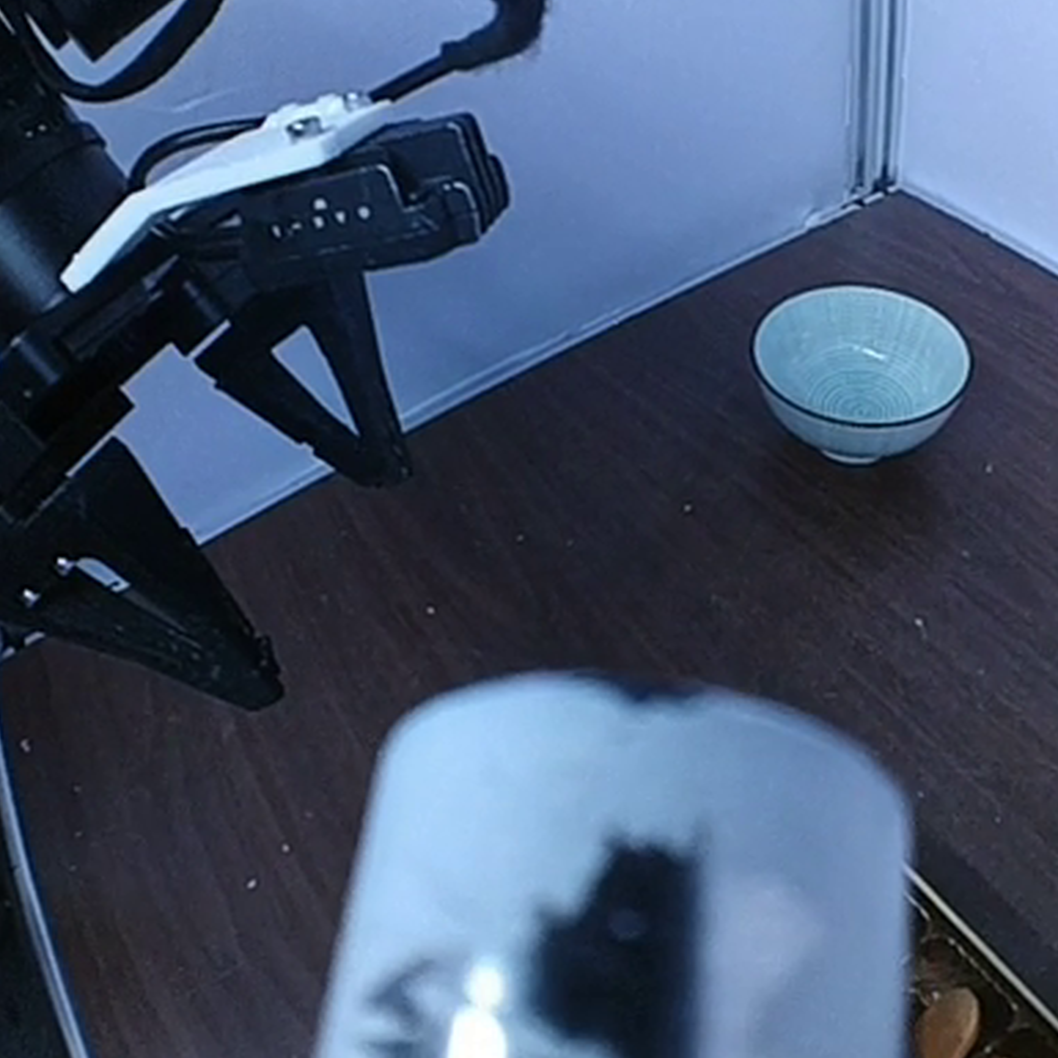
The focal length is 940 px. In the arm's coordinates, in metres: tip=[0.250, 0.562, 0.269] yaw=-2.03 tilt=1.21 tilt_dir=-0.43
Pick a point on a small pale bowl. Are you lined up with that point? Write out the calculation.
Small pale bowl: pixel (861, 369)
Where the gripper would land, going straight down: below the picture
Error right in the picture ~ 0.113 m
Error up in the picture ~ 0.377 m
Picture right, in the arm's axes = (cos(yaw), sin(yaw)) = (cos(-2.03), sin(-2.03)) = (-0.443, -0.896)
Picture up, in the arm's axes = (-sin(yaw), cos(yaw)) = (0.896, -0.443)
Move = error right * picture right + error up * picture up = 0.113 * (-0.443, -0.896) + 0.377 * (0.896, -0.443) = (0.288, -0.268) m
New position = tip + move = (0.250, 0.562) + (0.288, -0.268) = (0.538, 0.294) m
Distance to move = sqrt(0.288**2 + (-0.268)**2) = 0.393 m
Lined up (within 0.02 m)? 0.393 >= 0.02, so no
